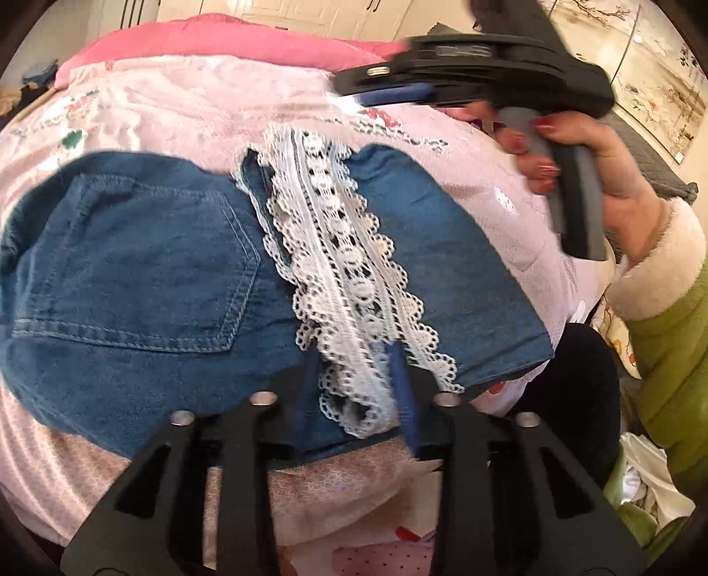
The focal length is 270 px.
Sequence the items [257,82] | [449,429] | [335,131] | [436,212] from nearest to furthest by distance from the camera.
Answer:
[449,429]
[436,212]
[335,131]
[257,82]

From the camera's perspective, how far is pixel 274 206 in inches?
5.79

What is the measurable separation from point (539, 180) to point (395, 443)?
0.18 m

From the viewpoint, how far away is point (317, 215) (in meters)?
0.15

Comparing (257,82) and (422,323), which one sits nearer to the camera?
(422,323)

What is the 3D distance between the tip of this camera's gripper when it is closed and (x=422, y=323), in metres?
0.04

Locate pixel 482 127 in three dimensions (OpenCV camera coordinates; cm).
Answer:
(55.9, -67.7, 95.1)

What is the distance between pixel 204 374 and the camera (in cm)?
8.6

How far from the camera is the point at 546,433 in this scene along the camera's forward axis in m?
0.05

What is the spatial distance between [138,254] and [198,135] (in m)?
0.21

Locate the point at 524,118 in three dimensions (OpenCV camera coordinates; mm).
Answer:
(106, -102, 121)

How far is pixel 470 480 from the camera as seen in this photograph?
0.150 feet

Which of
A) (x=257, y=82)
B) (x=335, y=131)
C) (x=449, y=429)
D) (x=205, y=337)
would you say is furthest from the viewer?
(x=257, y=82)

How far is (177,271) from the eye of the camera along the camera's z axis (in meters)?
0.10

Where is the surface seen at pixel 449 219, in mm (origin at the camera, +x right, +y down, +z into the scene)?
(68, -45, 181)

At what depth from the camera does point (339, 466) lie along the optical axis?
0.378ft

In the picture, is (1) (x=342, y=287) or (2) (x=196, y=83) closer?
(1) (x=342, y=287)

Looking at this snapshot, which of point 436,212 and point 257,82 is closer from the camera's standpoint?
point 436,212

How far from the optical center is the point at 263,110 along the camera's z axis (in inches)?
12.08

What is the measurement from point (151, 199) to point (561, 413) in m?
0.37

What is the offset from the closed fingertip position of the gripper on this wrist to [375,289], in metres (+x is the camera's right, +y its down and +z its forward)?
(0.011, -0.032, 0.004)

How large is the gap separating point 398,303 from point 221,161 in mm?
202

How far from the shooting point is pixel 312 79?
18.32 inches

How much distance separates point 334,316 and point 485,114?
0.515 feet

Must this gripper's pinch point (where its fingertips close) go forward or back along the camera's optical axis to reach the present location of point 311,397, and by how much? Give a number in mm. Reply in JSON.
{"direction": "back", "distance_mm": 46}

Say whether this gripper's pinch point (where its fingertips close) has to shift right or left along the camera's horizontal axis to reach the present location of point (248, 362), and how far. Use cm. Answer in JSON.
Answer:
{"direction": "left", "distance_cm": 4.3}

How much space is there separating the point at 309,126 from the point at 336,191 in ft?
0.69
